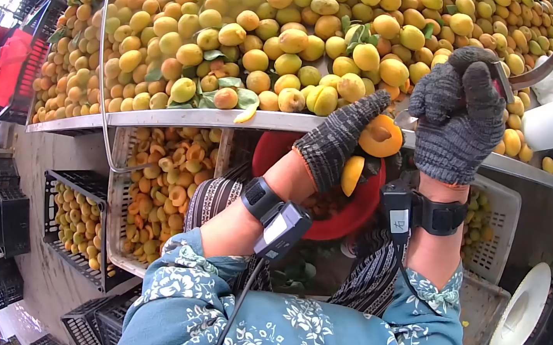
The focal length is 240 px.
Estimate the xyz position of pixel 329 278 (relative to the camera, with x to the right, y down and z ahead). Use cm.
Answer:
(19.1, 37.5, 77.5)

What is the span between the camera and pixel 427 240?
0.704 feet

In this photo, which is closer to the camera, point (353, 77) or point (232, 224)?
point (232, 224)

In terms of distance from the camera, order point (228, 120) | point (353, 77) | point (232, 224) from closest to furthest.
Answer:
1. point (232, 224)
2. point (353, 77)
3. point (228, 120)

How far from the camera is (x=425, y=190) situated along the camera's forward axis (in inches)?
8.35

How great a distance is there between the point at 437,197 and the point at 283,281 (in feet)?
2.21

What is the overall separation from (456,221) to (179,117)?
39.5 centimetres

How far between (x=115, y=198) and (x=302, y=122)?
590 mm

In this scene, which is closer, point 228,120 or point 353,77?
point 353,77

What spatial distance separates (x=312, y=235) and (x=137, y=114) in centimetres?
43.8

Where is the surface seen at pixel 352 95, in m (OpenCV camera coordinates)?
(0.103, -0.107, 0.305)

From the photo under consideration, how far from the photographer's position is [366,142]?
25.4 cm

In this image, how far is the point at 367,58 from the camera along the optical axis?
305 millimetres

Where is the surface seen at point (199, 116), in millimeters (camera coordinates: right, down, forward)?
(-117, -87, 345)

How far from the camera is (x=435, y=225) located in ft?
0.65

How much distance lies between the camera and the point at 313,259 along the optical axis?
0.75 metres

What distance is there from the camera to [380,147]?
0.816ft

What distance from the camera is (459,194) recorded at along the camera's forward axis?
176mm

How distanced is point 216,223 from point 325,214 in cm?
38.2

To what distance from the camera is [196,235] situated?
10.85 inches

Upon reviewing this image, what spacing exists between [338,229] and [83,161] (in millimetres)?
1149

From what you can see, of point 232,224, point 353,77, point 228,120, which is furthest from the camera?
point 228,120
